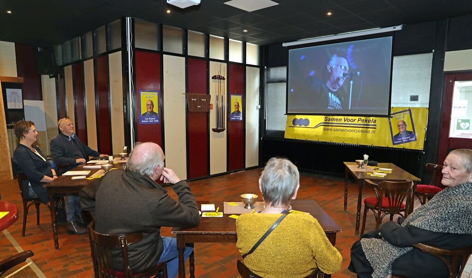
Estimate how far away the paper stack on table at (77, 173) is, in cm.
360.9
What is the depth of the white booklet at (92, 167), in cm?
393.8
